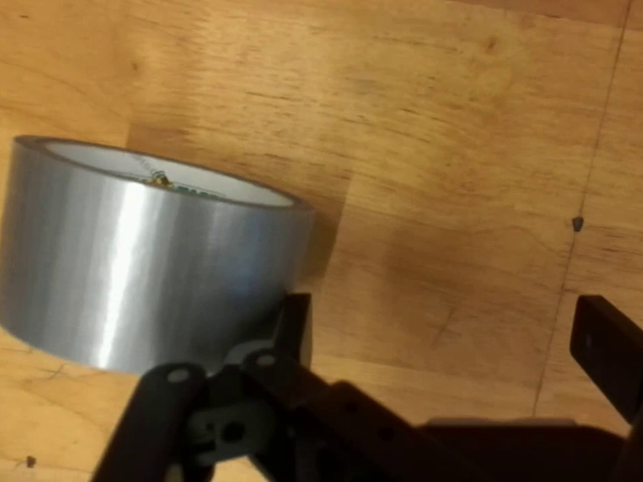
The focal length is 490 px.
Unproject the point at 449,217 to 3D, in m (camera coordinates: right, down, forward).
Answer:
(0.054, -0.010, 0.203)

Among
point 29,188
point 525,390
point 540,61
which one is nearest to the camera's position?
point 29,188

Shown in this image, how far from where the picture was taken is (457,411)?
217mm

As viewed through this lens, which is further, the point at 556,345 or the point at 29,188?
the point at 556,345

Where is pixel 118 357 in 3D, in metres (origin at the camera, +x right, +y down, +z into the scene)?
(-0.054, 0.031, 0.136)

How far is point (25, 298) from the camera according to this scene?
0.14m

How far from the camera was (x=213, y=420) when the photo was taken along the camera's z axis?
0.366ft

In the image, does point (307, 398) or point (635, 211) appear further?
point (635, 211)

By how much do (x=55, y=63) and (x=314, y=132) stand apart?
0.11 metres

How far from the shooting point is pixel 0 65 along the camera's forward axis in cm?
20.9

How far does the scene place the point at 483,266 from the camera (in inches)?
8.09

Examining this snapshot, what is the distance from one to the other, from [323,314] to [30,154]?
0.406 feet

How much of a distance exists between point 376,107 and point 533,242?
87mm

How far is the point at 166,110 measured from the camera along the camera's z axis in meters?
0.21

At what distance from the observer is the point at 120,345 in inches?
5.32

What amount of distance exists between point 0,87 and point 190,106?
7.8cm

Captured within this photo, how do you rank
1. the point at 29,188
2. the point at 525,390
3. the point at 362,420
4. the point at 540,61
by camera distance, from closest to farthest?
the point at 362,420, the point at 29,188, the point at 540,61, the point at 525,390

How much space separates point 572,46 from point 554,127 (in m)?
0.03

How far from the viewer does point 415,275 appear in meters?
0.21

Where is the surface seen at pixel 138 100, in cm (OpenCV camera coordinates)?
(-7.5, -5.8, 20.7)

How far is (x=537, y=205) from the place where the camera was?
0.654 feet

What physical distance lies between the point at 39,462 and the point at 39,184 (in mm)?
169
